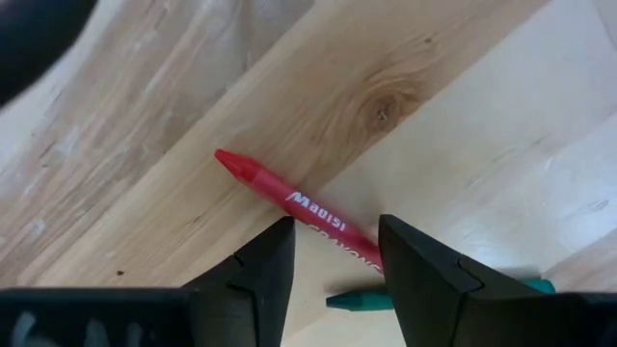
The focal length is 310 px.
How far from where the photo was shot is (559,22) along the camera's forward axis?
89 mm

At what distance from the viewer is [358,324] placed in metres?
0.131

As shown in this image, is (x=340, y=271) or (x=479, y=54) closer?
(x=479, y=54)

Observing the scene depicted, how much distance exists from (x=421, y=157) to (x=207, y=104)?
70mm

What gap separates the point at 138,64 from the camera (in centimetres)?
9.0

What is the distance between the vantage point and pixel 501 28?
0.292 ft

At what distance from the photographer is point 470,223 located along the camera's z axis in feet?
0.372

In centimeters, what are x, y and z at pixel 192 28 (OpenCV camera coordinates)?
(-3.3, -4.2, 8.7)

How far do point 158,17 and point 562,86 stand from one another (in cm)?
12.2

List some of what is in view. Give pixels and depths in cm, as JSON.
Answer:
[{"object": "red crayon", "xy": [289, 200], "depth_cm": 10.3}, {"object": "green crayon", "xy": [362, 301], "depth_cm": 12.1}]

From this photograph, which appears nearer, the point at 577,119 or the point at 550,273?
the point at 577,119

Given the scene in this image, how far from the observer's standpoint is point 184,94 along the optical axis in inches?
3.70

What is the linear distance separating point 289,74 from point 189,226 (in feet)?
0.209

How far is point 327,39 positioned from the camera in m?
0.089

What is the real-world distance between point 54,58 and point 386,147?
0.102 metres

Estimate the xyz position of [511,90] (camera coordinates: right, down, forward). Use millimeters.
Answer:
(62, -27, 96)

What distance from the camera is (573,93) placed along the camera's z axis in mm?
96
